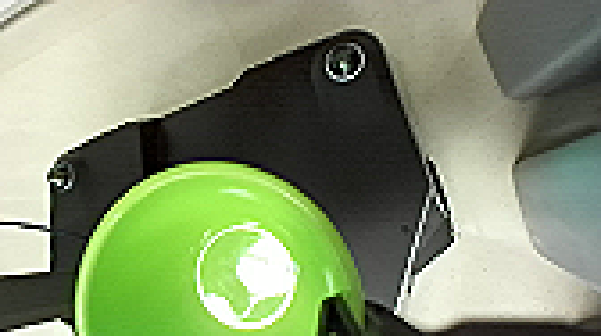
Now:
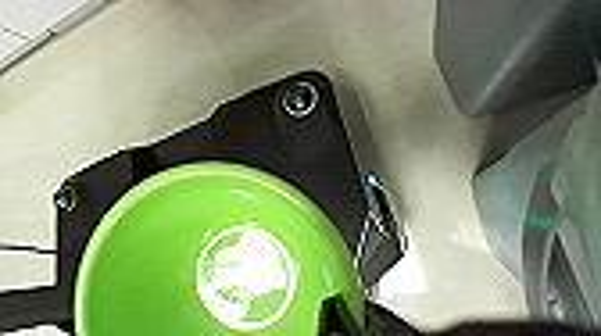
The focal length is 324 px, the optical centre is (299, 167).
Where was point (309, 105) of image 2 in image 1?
[355, 69]
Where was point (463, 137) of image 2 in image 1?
[505, 119]
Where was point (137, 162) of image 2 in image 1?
[146, 136]
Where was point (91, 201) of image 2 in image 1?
[90, 177]
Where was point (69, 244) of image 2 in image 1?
[66, 226]
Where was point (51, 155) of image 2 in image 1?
[41, 129]
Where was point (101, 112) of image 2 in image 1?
[98, 84]
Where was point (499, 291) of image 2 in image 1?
[539, 286]
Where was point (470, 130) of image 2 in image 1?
[514, 112]
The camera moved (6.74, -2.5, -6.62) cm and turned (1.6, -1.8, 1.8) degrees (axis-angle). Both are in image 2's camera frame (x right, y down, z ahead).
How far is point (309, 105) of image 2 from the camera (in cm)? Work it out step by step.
In image 1: (355, 69)
Lens distortion: small
With the camera's turn undone = (355, 69) rotated by (-1.6, 1.8, -1.8) degrees = (362, 76)
Parallax in x = 362 - 309 = 53 px
Pixels from centre = 362 - 299 = 63 px
Depth = (focal length * move right - pixels from centre * move ahead) / parallax = (324 * 6.74 - 63 * (-6.62)) / 53 = (2183.76 - (-417.06)) / 53 = 2600.82 / 53 = 49.1 cm
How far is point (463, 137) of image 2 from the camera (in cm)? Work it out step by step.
In image 1: (505, 119)
Lens distortion: small
With the camera's turn undone = (505, 119) rotated by (-1.6, 1.8, -1.8) degrees = (517, 121)
Parallax in x = 517 - 463 = 54 px
Pixels from centre = 517 - 299 = 218 px
Depth = (focal length * move right - pixels from centre * move ahead) / parallax = (324 * 6.74 - 218 * (-6.62)) / 54 = (2183.76 - (-1443.16)) / 54 = 3626.92 / 54 = 67.2 cm
